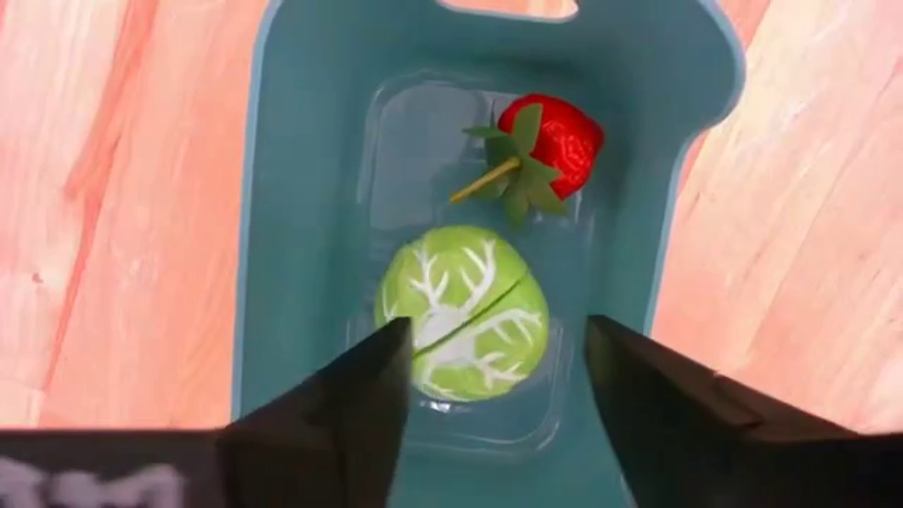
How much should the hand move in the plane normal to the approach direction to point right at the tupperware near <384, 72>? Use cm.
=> Go 3.4 centimetres left and 6.0 centimetres up.
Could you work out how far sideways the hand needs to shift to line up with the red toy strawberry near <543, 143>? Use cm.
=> That's 1.6 centimetres right.
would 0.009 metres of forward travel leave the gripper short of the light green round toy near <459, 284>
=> yes
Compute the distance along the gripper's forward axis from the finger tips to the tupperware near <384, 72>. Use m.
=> Around 0.069 metres forward.
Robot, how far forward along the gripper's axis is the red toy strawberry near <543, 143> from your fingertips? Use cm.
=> Approx. 4.5 centimetres.
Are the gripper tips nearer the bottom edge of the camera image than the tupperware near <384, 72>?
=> Yes.
